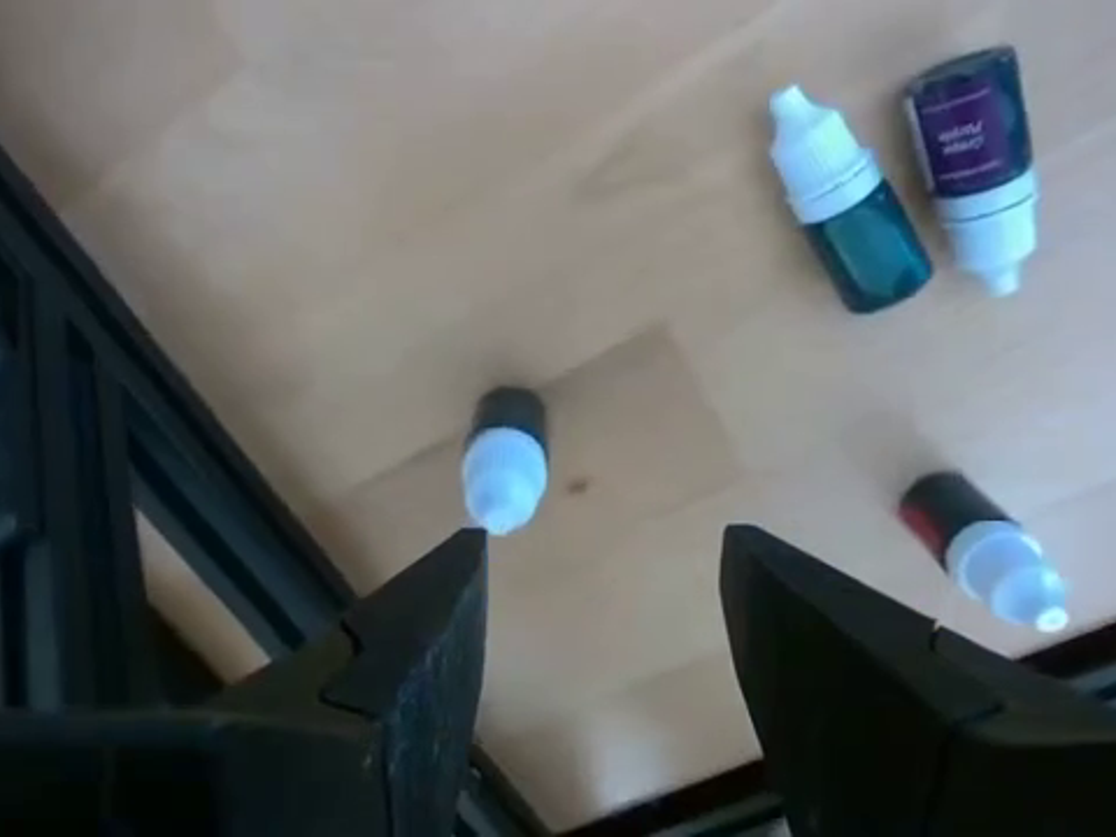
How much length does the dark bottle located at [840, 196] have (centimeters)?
Approximately 5.3 cm
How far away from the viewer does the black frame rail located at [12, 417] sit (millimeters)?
Approximately 141 mm
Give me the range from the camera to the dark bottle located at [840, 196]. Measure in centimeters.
Approximately 16.2 cm
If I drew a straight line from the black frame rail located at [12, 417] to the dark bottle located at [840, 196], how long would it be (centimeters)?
Approximately 17.4 cm
